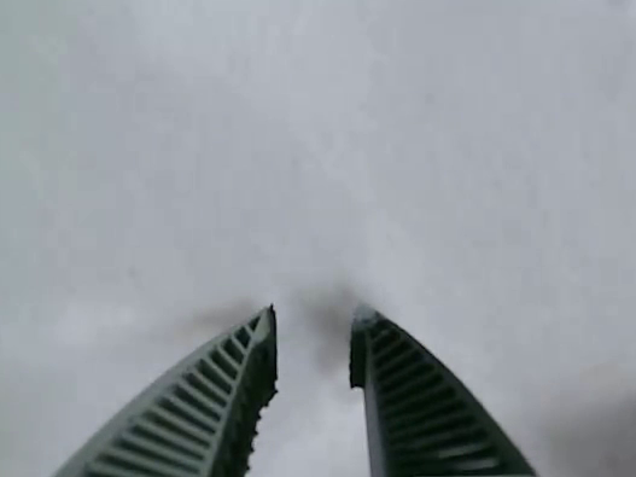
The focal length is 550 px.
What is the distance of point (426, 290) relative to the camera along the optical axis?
0.425ft

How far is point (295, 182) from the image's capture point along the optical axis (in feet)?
0.407

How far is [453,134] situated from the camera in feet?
0.396

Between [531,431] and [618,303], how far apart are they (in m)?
0.037

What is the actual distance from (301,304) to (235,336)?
2.0 centimetres

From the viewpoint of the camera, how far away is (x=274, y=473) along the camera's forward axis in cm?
14.1

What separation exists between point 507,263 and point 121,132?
0.093m

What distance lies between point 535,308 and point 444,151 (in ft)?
0.140

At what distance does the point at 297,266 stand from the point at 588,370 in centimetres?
7.3

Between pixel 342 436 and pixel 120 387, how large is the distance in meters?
0.056

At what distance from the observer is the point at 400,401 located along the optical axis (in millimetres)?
101

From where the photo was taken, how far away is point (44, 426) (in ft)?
0.454

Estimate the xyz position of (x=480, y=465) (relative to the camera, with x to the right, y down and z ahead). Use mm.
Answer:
(25, 35, 86)

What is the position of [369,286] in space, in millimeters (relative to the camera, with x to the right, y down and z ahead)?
(12, 11, 130)

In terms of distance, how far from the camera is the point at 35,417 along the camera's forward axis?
138 millimetres

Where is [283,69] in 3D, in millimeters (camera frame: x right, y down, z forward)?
(-8, -37, 118)

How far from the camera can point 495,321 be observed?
13.1 centimetres

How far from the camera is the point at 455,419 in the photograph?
0.096m
